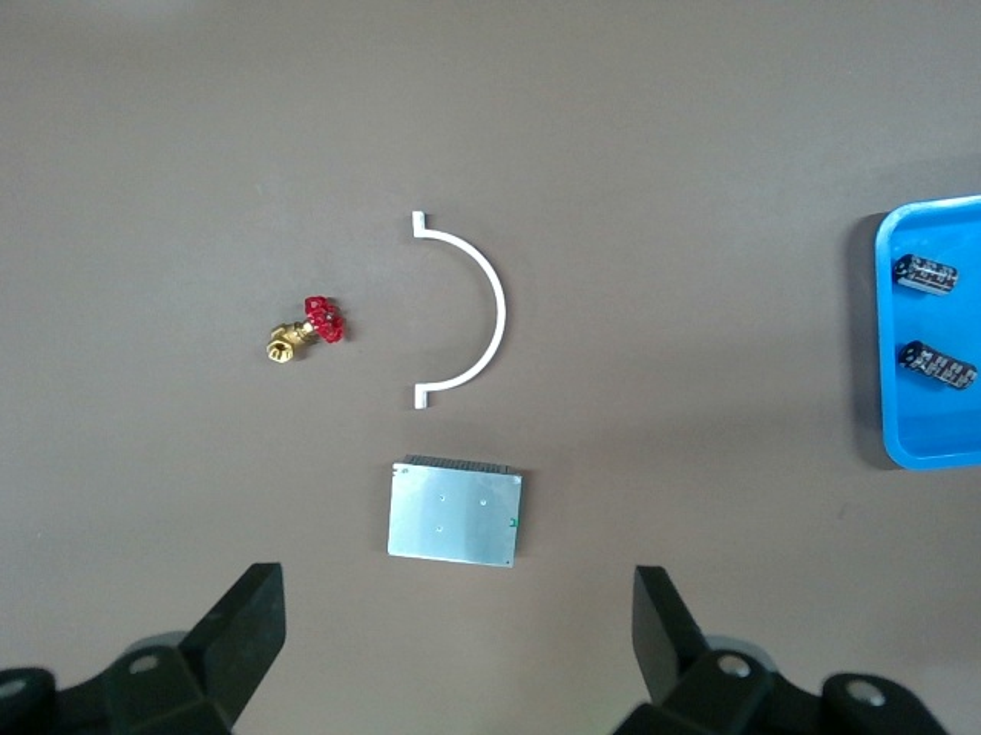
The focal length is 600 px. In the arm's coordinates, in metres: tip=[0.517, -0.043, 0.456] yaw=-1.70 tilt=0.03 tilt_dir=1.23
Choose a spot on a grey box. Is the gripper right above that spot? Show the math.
Grey box: pixel (454, 509)
Going straight down, the gripper lands at: (501, 397)
Gap right in the image ~ -0.049 m
Gap up in the image ~ -0.110 m
Image right, in the arm's axes = (cos(yaw), sin(yaw)) = (cos(-1.70), sin(-1.70)) = (-0.129, -0.992)
Image up, in the arm's axes = (-sin(yaw), cos(yaw)) = (0.992, -0.129)
Move = gap right * image right + gap up * image up = -0.049 * (-0.129, -0.992) + (-0.110) * (0.992, -0.129) = (-0.103, 0.063) m
Goal = tip + move = (0.517, -0.043) + (-0.103, 0.063) = (0.414, 0.020) m
Distance to move = sqrt((-0.103)**2 + 0.063**2) = 0.121 m
Lined up (within 0.02 m)? 0.121 >= 0.02, so no
